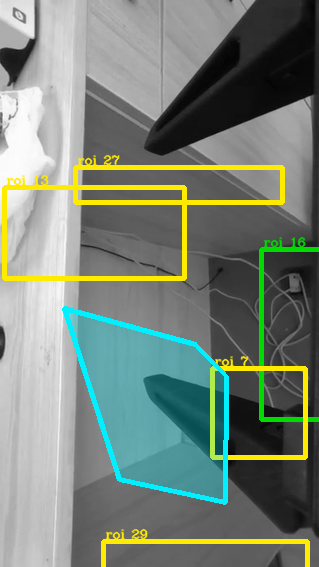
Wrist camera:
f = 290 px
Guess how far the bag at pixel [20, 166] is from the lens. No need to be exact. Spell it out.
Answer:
Thirty-two centimetres
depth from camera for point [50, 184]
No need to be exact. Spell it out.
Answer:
Thirty-five centimetres
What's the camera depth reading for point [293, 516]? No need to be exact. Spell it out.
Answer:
Seven centimetres
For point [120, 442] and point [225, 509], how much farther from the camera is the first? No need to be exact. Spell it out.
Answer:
Twenty centimetres
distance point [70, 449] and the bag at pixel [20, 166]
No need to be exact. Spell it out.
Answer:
Thirty centimetres
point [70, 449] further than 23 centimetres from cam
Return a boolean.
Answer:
True
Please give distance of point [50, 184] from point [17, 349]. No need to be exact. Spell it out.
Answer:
Twenty-two centimetres
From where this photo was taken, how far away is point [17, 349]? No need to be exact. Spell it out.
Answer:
Thirty-nine centimetres
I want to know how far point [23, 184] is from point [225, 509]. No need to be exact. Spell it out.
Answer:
Eighty-six centimetres
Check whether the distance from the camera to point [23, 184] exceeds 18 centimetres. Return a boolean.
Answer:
True
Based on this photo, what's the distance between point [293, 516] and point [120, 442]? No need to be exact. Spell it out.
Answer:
One hundred one centimetres
